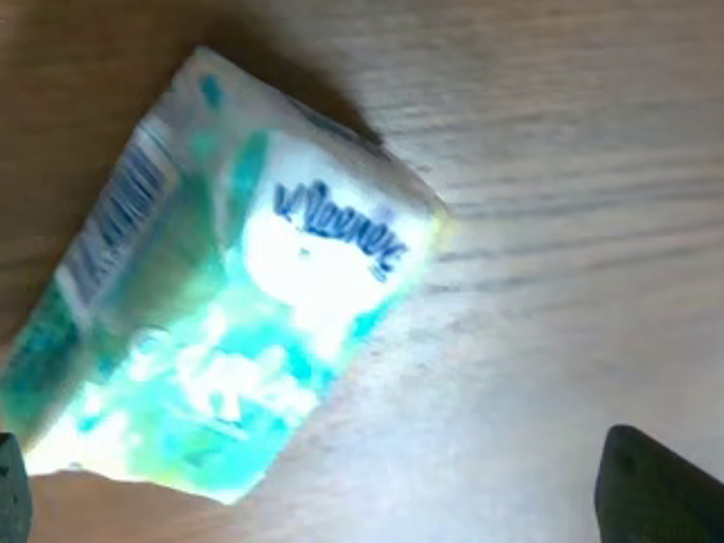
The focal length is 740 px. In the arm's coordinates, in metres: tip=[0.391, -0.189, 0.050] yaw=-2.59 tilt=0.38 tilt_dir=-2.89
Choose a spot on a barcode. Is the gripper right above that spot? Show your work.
Barcode: at (131, 190)
Where the gripper would land: (257, 351)
Gap right in the picture ≈ -0.013 m
Gap up in the picture ≈ 0.019 m
Picture right, in the arm's axes = (cos(yaw), sin(yaw)) = (cos(-2.59), sin(-2.59)) = (-0.852, -0.524)
Picture up, in the arm's axes = (-sin(yaw), cos(yaw)) = (0.524, -0.852)
Move = gap right × picture right + gap up × picture up = -0.013 × (-0.852, -0.524) + 0.019 × (0.524, -0.852) = (0.021, -0.009) m
New position = tip + move = (0.391, -0.189) + (0.021, -0.009) = (0.412, -0.198) m
Distance to move = √(0.021² + (-0.009)²) = 0.023 m
Lined up (within 0.02 m)? 0.023 ≥ 0.02, so no
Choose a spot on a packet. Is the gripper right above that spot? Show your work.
Packet: at (253, 246)
Where the gripper would land: (257, 351)
Gap right in the picture ≈ 0.000 m
Gap up in the picture ≈ 0.020 m
Picture right, in the arm's axes = (cos(yaw), sin(yaw)) = (cos(-2.59), sin(-2.59)) = (-0.852, -0.524)
Picture up, in the arm's axes = (-sin(yaw), cos(yaw)) = (0.524, -0.852)
Move = gap right × picture right + gap up × picture up = 0.000 × (-0.852, -0.524) + 0.020 × (0.524, -0.852) = (0.010, -0.017) m
New position = tip + move = (0.391, -0.189) + (0.010, -0.017) = (0.401, -0.206) m
Distance to move = √(0.010² + (-0.017)²) = 0.01972 m
Lined up (within 0.02 m)? 0.01972 < 0.02, so yes
